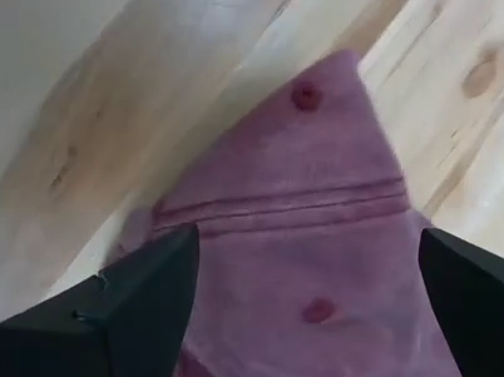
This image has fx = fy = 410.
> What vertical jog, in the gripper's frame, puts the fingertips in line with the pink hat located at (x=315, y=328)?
Down by 33 millimeters
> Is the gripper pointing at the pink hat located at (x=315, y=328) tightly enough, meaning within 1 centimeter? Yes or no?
No
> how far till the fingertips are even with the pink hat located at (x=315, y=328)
7 millimeters
